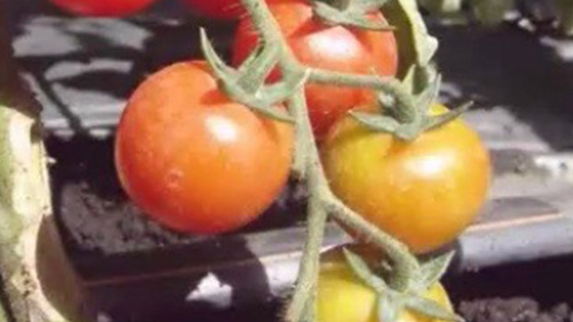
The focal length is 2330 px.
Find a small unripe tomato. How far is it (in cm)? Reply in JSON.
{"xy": [410, 178], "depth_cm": 40.8}
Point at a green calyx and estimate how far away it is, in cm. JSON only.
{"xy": [406, 293], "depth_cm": 40.4}
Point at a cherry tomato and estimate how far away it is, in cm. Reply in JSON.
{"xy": [198, 152], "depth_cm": 38.6}
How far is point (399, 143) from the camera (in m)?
0.409
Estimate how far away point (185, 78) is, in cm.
39.6
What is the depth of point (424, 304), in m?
0.403
